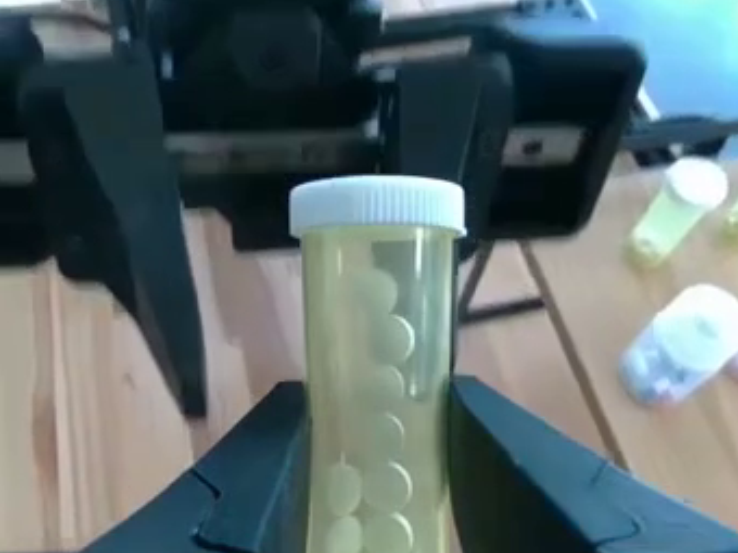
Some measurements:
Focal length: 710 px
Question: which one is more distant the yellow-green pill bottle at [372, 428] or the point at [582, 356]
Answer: point at [582, 356]

